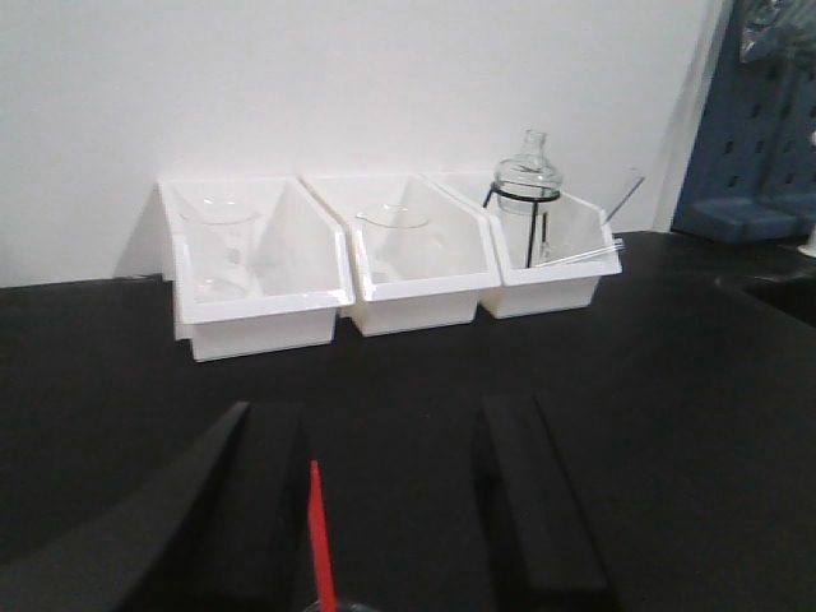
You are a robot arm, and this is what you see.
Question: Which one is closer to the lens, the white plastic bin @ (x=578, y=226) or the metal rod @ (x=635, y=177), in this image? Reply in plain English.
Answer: the white plastic bin

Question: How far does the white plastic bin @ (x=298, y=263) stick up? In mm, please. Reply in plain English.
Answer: It's 107mm tall.

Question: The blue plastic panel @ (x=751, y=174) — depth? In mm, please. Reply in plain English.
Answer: 1036mm.

